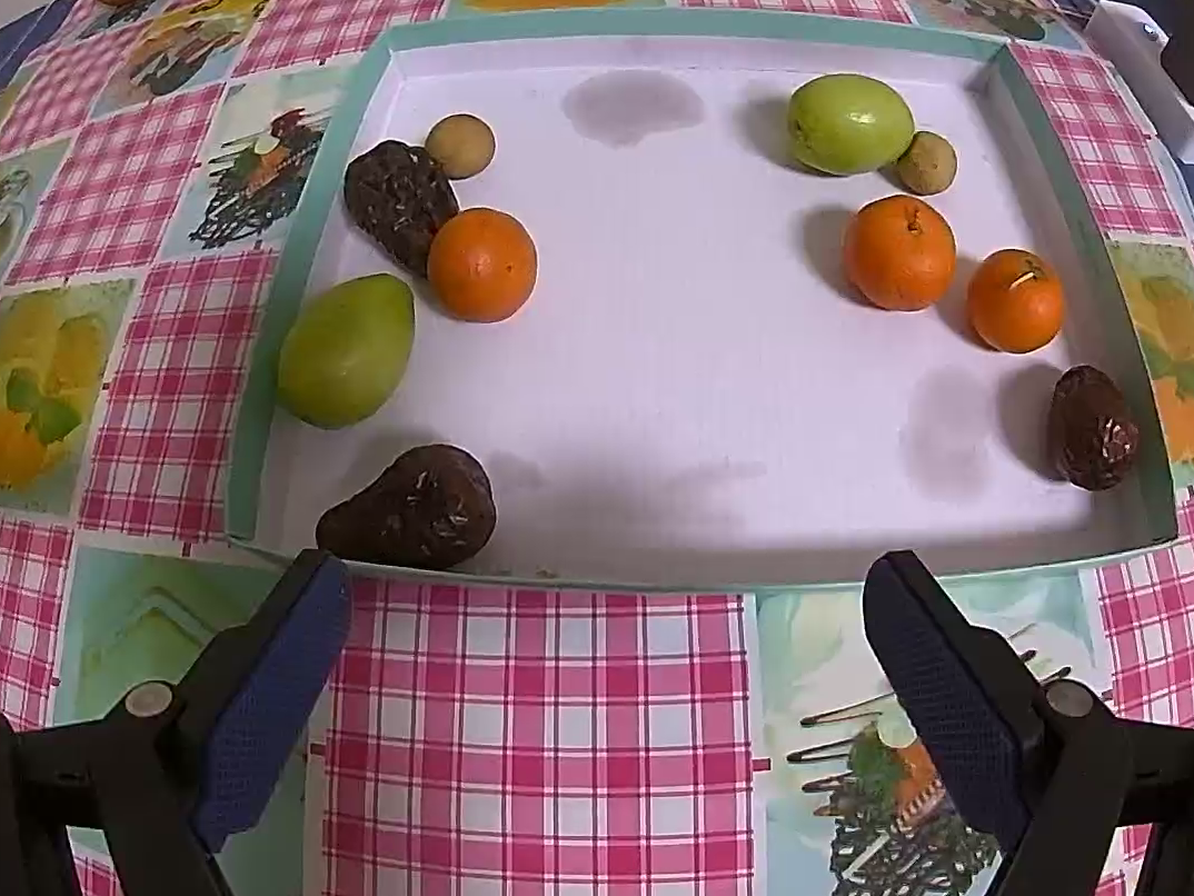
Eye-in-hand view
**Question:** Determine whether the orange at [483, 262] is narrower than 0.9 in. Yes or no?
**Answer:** no

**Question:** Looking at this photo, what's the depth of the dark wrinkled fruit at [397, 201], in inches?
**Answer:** 8.8 in

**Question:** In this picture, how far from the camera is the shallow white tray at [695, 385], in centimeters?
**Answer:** 21.2 cm

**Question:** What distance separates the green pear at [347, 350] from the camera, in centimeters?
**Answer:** 18.8 cm

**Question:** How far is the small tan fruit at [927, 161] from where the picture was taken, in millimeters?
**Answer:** 227 mm

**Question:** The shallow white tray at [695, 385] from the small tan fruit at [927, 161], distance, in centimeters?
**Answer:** 12.5 cm

